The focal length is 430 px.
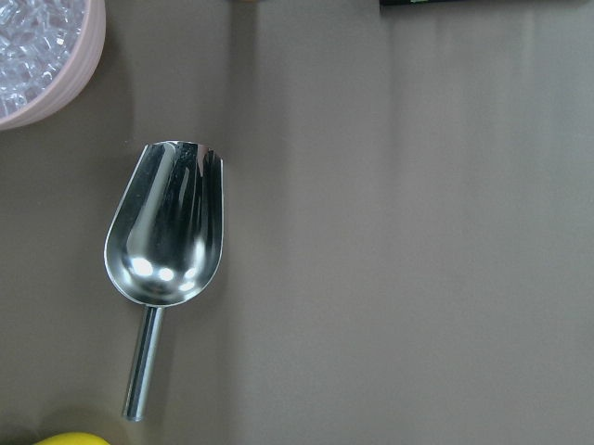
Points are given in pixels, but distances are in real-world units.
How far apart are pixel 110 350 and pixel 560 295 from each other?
427 millimetres

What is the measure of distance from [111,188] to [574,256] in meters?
0.439

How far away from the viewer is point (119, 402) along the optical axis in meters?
0.406

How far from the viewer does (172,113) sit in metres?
0.397

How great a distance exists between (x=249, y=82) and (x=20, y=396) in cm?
36.6

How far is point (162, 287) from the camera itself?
1.186 feet

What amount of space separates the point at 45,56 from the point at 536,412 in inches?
21.26

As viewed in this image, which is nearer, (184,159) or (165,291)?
(165,291)

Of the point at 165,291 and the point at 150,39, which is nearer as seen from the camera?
the point at 165,291

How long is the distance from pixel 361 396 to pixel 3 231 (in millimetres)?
370

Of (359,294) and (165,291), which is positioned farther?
(359,294)

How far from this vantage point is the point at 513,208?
402 mm

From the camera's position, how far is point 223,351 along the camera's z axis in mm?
405

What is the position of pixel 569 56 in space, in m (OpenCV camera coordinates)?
(0.252, -0.154, 0.397)

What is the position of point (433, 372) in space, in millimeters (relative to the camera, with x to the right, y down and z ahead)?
(129, 143, 407)

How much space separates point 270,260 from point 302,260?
0.030m

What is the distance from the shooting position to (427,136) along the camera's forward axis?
39.9 cm

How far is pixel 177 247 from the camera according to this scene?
0.368m

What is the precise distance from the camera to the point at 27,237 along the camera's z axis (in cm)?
40.0

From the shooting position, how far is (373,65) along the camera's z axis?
396 millimetres

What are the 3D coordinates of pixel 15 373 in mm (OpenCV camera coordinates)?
(-268, 144, 404)
